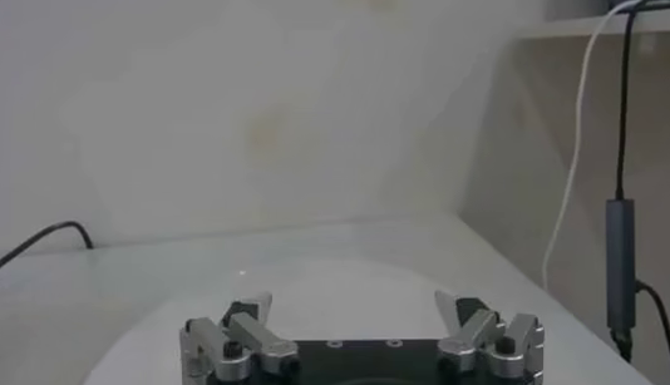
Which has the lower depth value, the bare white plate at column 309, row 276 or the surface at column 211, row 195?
bare white plate at column 309, row 276
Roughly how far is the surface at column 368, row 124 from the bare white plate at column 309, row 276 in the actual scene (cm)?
24.8
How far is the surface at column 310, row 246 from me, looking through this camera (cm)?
54.8
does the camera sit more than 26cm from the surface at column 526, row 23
Yes.
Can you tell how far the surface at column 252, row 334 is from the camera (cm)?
15.9
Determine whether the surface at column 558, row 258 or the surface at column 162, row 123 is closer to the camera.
surface at column 162, row 123
